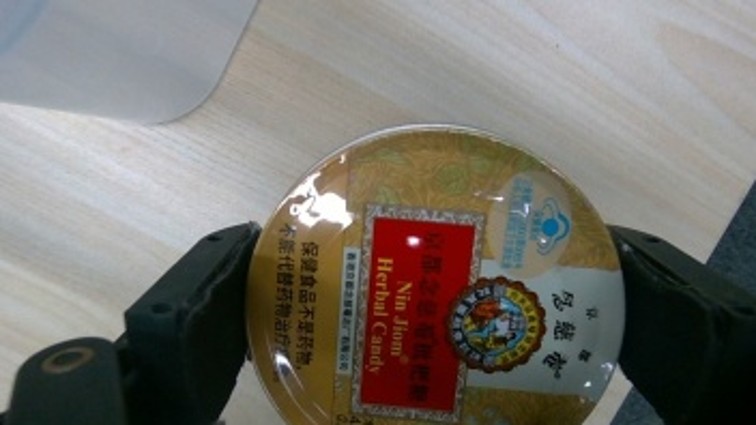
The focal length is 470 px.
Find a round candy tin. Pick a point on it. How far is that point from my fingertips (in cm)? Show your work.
Where the fingertips would meet: pixel (422, 250), depth ~ 11.2 cm
Round candy tin: pixel (434, 286), depth ~ 6.9 cm
Forward = object depth - fingertip depth = 6.9 - 11.2 = -4.3 cm
Right of the fingertips ~ -0.2 cm
Down from the fingertips ~ 0.3 cm
Distance = sqrt(forward**2 + right**2 + down**2) = sqrt((-4.3)**2 + (-0.2)**2 + 0.3**2) = 4.3 cm
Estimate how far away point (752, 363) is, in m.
0.061
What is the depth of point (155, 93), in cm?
15.7
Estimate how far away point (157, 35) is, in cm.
15.5
